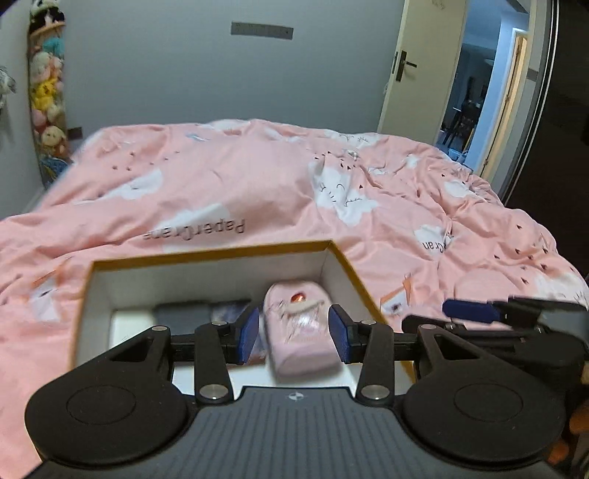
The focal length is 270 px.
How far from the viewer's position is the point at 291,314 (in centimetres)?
31.9

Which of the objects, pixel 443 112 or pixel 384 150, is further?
pixel 443 112

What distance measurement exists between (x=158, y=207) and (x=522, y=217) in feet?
2.570

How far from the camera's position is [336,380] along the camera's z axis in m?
0.308

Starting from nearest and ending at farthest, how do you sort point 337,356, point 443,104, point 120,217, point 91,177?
point 337,356 → point 120,217 → point 91,177 → point 443,104

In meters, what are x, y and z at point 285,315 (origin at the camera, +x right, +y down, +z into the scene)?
(-0.013, 0.081, 0.315)

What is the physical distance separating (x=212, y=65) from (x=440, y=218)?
167.8cm

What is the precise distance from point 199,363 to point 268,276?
27.7cm

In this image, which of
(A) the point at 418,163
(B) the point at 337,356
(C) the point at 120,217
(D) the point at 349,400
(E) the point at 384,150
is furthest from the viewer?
(E) the point at 384,150

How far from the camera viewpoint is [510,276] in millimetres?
352

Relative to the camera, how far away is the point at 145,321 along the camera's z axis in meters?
0.297

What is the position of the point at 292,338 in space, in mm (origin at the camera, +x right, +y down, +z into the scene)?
(-4, 102, 294)

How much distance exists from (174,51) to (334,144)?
1.359m

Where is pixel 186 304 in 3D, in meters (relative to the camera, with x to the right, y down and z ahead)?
(-0.139, 0.074, 0.326)

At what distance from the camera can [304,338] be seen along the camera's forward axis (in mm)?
296

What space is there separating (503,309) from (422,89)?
2270mm

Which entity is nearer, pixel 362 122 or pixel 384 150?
pixel 384 150

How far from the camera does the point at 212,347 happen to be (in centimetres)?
8.3

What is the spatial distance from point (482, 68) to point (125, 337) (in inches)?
188.77

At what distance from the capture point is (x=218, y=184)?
1.565ft

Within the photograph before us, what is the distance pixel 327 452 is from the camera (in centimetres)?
4.2

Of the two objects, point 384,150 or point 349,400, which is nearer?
point 349,400

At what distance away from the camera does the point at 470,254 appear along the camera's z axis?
502 millimetres
